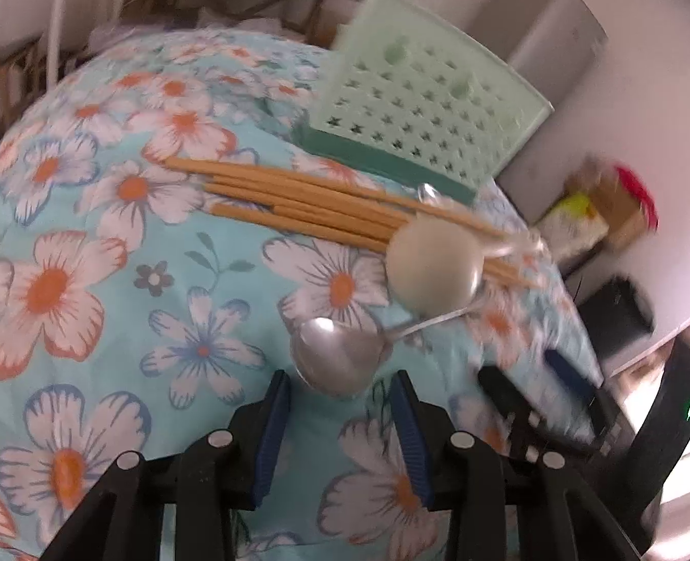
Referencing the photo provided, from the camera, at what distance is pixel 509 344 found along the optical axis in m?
0.194

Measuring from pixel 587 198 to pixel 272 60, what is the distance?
5.443ft

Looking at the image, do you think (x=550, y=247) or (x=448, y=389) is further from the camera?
(x=550, y=247)

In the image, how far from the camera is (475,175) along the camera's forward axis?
27.1 centimetres

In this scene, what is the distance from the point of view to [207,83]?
210mm

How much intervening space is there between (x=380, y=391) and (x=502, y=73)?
24.5cm

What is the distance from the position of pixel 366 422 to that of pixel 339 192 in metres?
0.131

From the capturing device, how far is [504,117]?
8.60 inches

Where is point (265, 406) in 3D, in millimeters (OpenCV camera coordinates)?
(-24, 38, 88)

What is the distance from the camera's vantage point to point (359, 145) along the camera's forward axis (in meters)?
0.236

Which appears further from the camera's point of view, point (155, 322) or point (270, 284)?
point (270, 284)

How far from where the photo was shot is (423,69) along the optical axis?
186 mm

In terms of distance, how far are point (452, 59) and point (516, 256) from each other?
0.197m

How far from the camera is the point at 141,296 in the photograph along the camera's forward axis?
105 millimetres

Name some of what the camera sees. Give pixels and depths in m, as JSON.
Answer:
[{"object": "metal spoon", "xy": [339, 353], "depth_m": 0.127}]

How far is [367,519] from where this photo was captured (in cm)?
9.4

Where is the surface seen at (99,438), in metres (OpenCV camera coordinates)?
(-0.082, 0.051, 0.070)

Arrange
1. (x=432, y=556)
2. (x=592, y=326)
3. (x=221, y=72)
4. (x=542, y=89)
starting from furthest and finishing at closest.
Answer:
(x=542, y=89)
(x=592, y=326)
(x=221, y=72)
(x=432, y=556)
